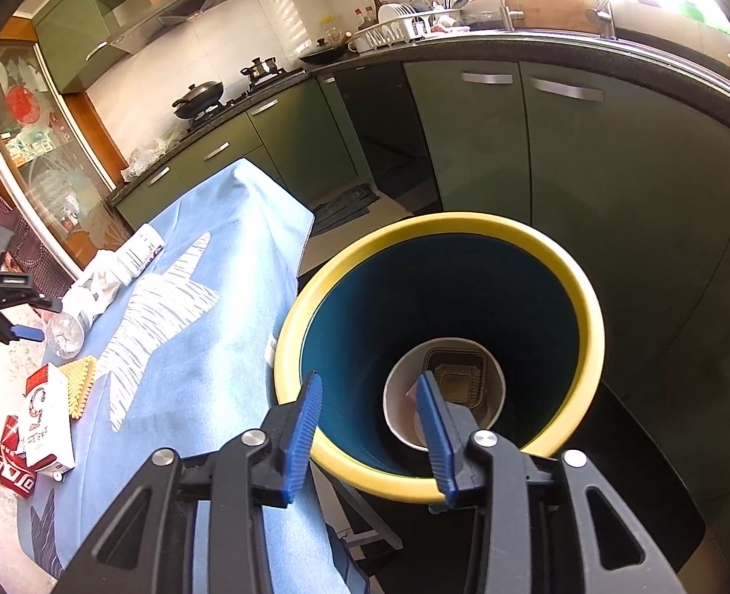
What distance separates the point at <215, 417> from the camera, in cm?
14.7 centimetres
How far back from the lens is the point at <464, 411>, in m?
0.091 metres
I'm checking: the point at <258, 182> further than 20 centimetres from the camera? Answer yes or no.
Yes
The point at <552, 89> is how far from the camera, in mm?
321 millimetres
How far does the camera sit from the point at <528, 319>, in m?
0.245 metres
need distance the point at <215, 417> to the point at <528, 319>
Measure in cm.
25.3 centimetres
